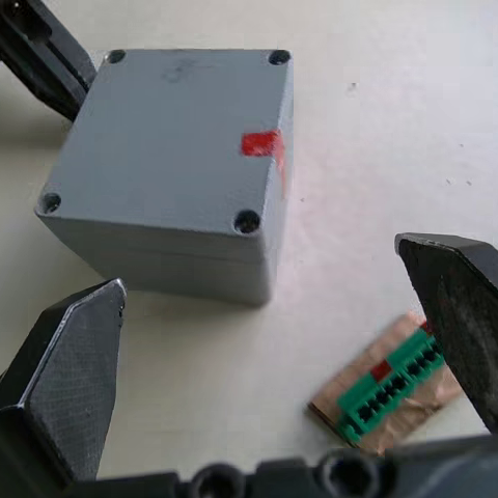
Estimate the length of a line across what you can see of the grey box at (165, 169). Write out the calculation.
Physical size ≈ 9.0 cm
Edges: (151, 290), (180, 50)
Size in the image = √((180 − 151)² + (290 − 50)²) = 242 px
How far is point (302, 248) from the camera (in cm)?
16.1
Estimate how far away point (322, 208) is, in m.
0.167
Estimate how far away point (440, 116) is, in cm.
18.4
